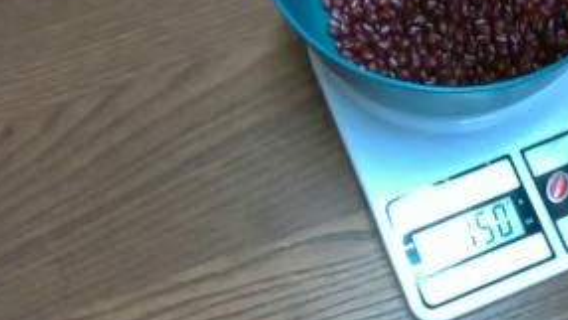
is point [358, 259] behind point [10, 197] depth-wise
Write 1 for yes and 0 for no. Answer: 0
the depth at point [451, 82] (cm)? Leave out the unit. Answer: 28.7
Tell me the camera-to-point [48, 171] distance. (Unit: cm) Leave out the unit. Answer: 38.2
